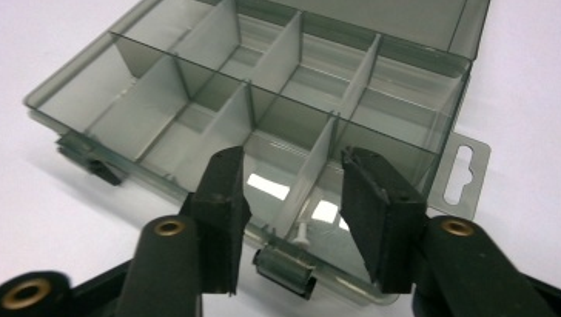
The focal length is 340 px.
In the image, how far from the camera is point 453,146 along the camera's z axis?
0.493ft

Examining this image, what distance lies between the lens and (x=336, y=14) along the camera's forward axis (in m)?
0.253

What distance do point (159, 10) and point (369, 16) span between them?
15.1 cm

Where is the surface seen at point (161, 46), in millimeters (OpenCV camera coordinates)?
(-83, -78, 228)

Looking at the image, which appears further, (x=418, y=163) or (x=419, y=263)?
(x=418, y=163)

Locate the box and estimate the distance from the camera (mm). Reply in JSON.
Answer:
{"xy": [171, 108], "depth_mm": 200}

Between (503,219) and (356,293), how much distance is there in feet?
0.338

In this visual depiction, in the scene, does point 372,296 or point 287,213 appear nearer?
point 372,296

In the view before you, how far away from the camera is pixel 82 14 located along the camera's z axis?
271 mm

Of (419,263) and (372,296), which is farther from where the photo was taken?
(372,296)

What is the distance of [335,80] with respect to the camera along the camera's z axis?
221mm

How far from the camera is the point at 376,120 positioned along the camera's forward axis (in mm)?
203

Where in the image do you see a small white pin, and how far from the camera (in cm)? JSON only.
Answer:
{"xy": [302, 236], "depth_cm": 16.4}

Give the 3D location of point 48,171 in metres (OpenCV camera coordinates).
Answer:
(-0.137, 0.008, 0.190)

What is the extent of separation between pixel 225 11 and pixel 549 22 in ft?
0.764

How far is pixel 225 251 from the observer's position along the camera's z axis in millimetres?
74

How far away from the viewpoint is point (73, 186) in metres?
0.185

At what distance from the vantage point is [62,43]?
0.825ft

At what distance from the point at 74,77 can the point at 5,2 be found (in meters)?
0.187
